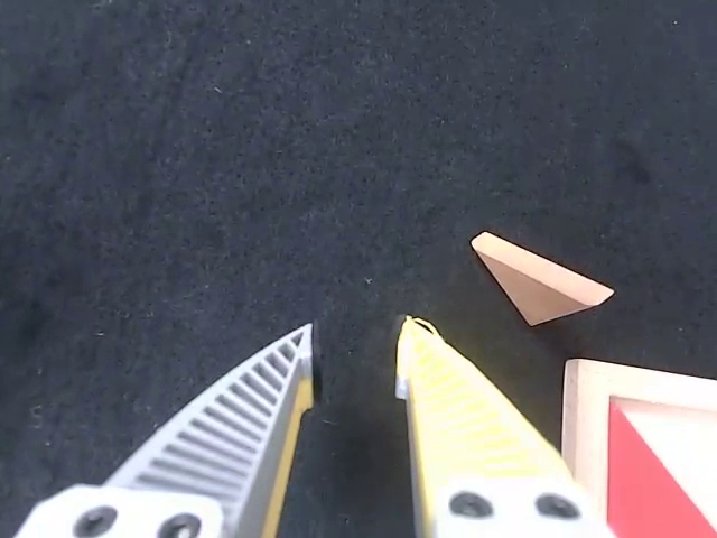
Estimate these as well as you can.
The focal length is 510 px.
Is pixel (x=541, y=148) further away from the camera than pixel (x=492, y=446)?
yes
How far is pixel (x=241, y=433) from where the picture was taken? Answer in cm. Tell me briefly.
The picture puts pixel (x=241, y=433) at a depth of 8.8 cm.
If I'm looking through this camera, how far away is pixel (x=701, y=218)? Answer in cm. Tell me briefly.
In camera coordinates, pixel (x=701, y=218) has a depth of 18.5 cm.
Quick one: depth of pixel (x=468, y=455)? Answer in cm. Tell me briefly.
Measured from the camera, pixel (x=468, y=455) is 9.0 cm away.
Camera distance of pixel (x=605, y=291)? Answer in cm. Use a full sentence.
In this image, the depth of pixel (x=605, y=291) is roughly 13.8 cm.
